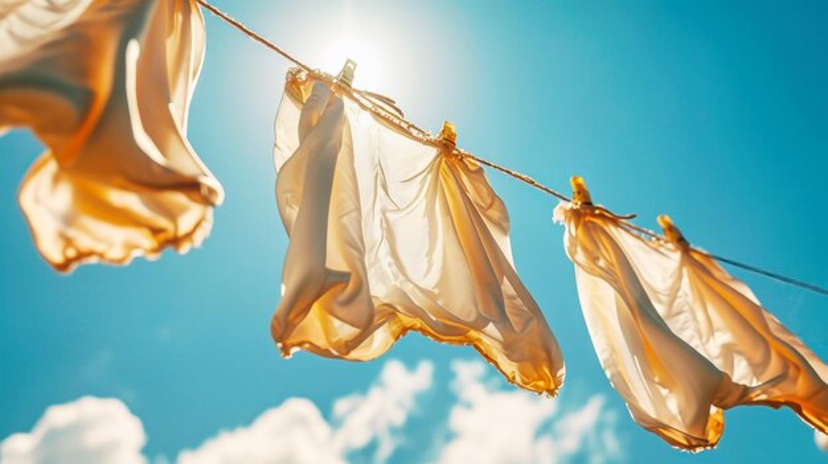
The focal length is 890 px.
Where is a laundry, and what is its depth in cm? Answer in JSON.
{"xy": [396, 242], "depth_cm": 129.9}
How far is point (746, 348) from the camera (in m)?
1.523
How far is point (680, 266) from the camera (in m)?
1.664
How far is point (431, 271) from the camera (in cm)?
130.2
